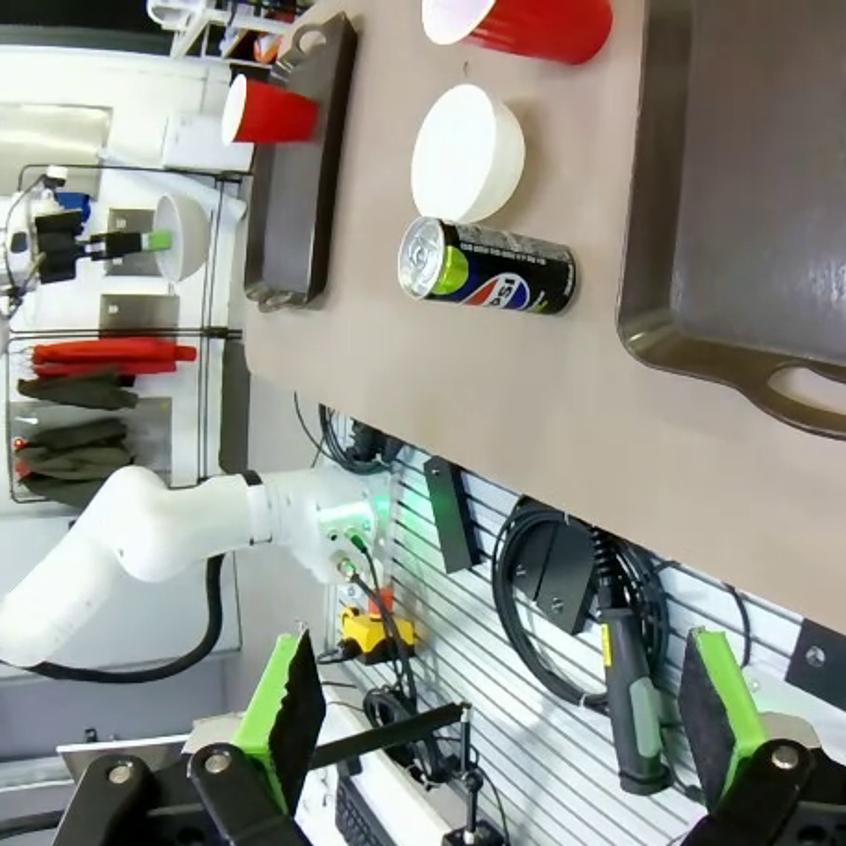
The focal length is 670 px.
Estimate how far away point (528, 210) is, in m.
0.491
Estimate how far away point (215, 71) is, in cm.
346.9
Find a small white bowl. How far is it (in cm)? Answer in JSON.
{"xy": [469, 152], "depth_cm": 46.0}
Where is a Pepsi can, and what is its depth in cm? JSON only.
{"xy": [448, 263], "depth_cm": 38.8}
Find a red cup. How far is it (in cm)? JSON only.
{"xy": [567, 32], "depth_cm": 39.0}
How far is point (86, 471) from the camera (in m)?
3.586
